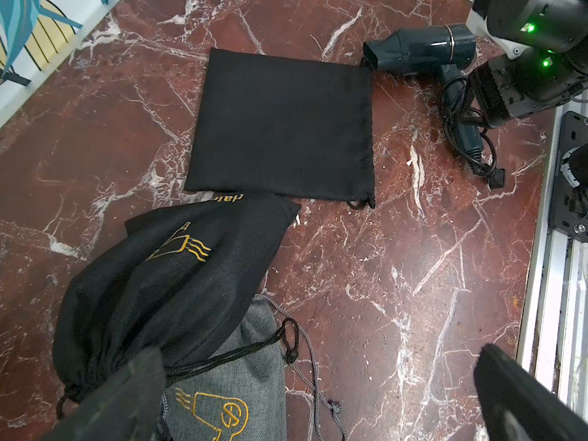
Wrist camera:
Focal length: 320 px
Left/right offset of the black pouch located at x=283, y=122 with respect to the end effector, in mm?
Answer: Left by 51 millimeters.
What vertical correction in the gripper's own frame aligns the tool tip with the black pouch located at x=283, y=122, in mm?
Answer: Down by 54 millimeters.
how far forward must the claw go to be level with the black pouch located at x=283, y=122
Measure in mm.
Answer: 382 millimeters.
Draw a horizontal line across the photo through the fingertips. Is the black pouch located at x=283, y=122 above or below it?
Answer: Above.
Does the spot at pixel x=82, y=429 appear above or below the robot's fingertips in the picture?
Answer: Below.
